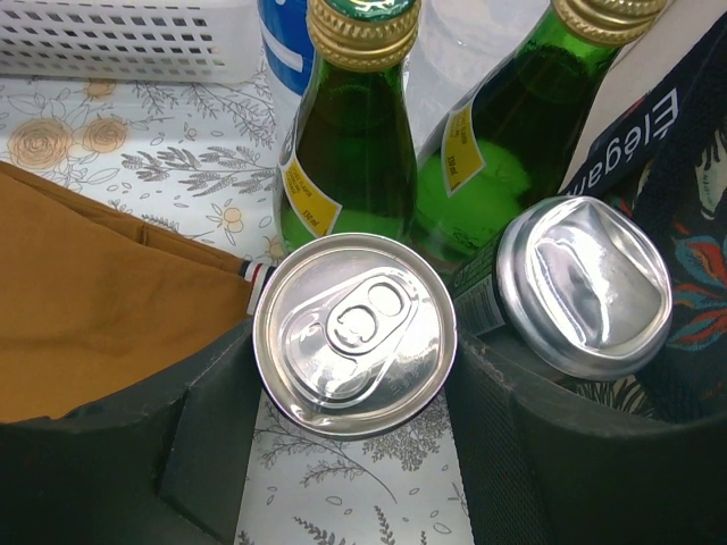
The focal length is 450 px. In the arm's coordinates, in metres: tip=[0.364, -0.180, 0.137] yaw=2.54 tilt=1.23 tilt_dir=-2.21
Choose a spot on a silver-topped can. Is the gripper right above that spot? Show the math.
Silver-topped can: pixel (354, 329)
Where the gripper would land: (350, 330)
Offset right in the image ≈ -0.002 m
Offset up in the image ≈ -0.006 m
Image right, in the arm's axes = (cos(yaw), sin(yaw)) = (cos(2.54), sin(2.54)) = (-0.824, 0.566)
Image up, in the arm's axes = (-sin(yaw), cos(yaw)) = (-0.566, -0.824)
Move = offset right × image right + offset up × image up = -0.002 × (-0.824, 0.566) + (-0.006) × (-0.566, -0.824) = (0.005, 0.004) m
New position = tip + move = (0.364, -0.180) + (0.005, 0.004) = (0.369, -0.176) m
Length of the move = √(0.005² + 0.004²) = 0.006 m
Lined up (within 0.02 m)? 0.006 < 0.02, so yes
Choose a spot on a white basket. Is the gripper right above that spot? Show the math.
White basket: pixel (200, 40)
Where the gripper would land: (350, 330)
Offset right in the image ≈ -0.082 m
Offset up in the image ≈ 0.174 m
Image right, in the arm's axes = (cos(yaw), sin(yaw)) = (cos(2.54), sin(2.54)) = (-0.824, 0.566)
Image up, in the arm's axes = (-sin(yaw), cos(yaw)) = (-0.566, -0.824)
Move = offset right × image right + offset up × image up = -0.082 × (-0.824, 0.566) + 0.174 × (-0.566, -0.824) = (-0.031, -0.190) m
New position = tip + move = (0.364, -0.180) + (-0.031, -0.190) = (0.333, -0.370) m
Length of the move = √((-0.031)² + (-0.190)²) = 0.193 m
Lined up (within 0.02 m)? 0.193 ≥ 0.02, so no
